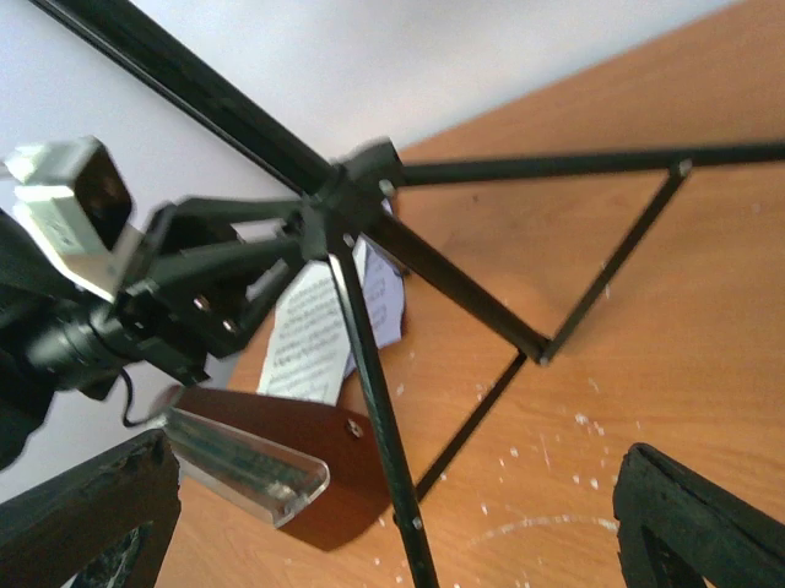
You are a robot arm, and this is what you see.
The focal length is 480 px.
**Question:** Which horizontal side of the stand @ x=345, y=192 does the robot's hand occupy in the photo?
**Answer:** Right

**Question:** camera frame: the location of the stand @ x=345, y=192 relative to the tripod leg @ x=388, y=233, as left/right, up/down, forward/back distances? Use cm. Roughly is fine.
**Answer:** Left: 2 centimetres; up: 2 centimetres; back: 2 centimetres

